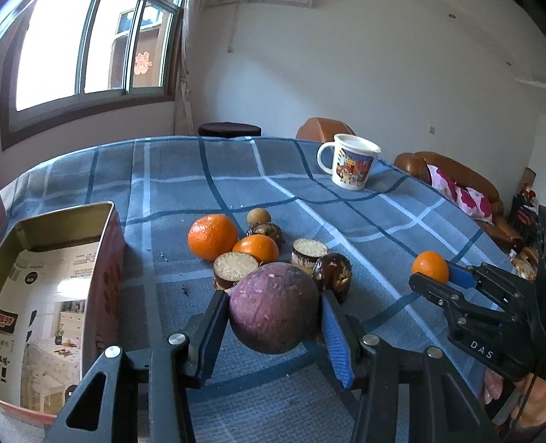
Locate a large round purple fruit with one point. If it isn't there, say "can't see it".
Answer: (274, 307)
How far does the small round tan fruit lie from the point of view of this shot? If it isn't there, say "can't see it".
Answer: About 25.1 cm
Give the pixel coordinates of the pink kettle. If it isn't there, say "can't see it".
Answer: can't see it
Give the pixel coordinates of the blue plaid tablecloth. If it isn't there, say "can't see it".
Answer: (181, 175)
